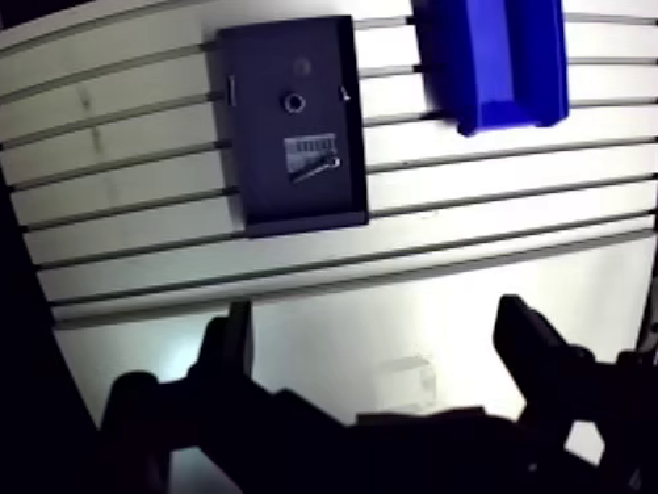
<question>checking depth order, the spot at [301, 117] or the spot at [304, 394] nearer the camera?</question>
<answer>the spot at [301, 117]</answer>
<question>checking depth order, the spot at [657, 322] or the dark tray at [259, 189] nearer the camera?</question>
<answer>the dark tray at [259, 189]</answer>
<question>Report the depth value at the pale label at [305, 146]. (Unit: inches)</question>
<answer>19.6 in</answer>
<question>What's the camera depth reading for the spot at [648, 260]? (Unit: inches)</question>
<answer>23.4 in</answer>
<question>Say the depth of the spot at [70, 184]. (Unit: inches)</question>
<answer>19.2 in</answer>
